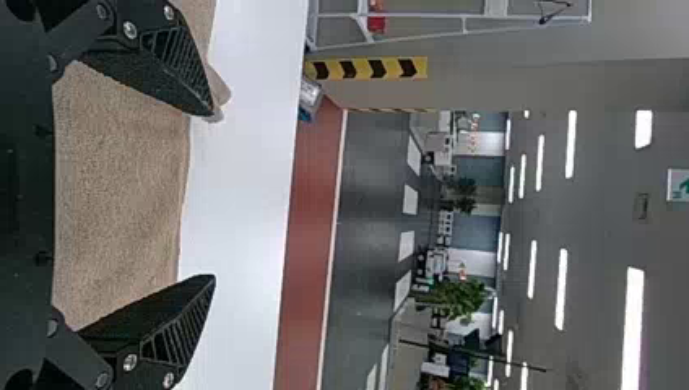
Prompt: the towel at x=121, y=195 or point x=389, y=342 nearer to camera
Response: the towel at x=121, y=195

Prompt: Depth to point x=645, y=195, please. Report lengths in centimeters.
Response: ~322.8 centimeters

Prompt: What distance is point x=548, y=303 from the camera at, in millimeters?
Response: ~6175 millimeters

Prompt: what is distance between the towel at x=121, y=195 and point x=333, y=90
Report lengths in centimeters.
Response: ~239.1 centimeters

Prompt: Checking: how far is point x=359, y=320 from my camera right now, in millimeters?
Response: ~4241 millimeters

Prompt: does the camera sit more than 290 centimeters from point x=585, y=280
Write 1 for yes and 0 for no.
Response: 1

